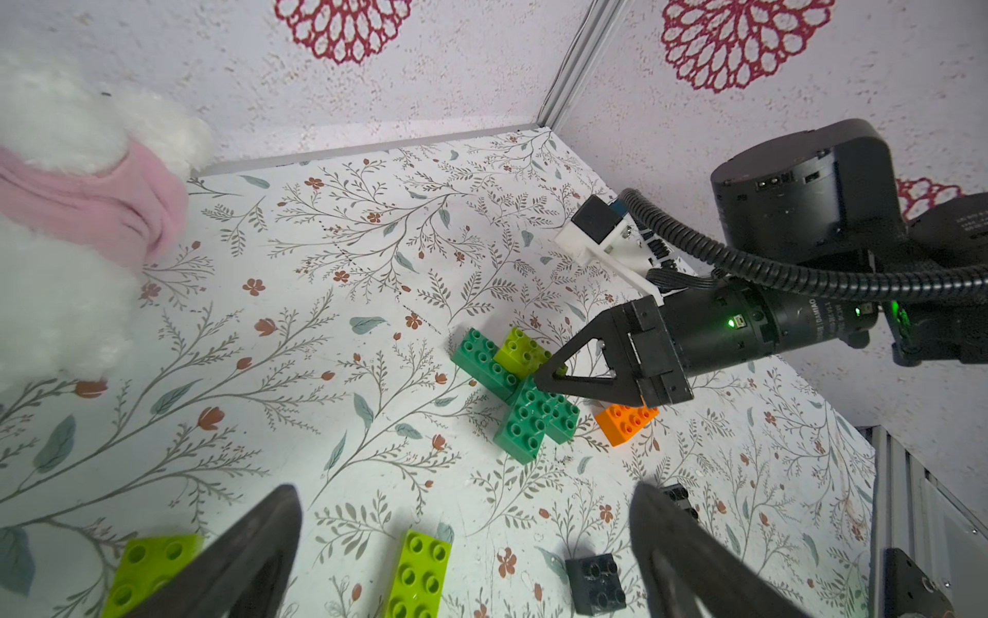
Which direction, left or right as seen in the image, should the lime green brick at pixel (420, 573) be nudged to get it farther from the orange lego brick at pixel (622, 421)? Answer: left
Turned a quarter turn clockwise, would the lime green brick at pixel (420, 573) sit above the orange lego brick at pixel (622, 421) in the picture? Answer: yes
